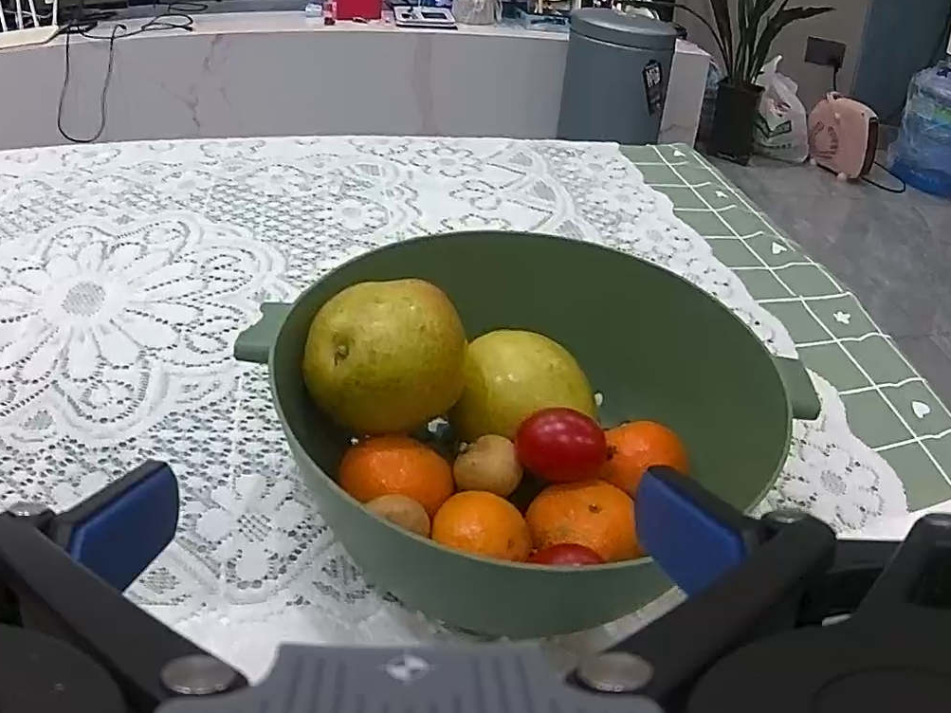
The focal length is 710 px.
### Turning the photo upside down by flipping it top to bottom, on which side would the green bowl at (x=665, y=353) appear, right or left?
right

### Of left or right, which half of the picture contains the part of the green bowl at (x=665, y=353)?
right

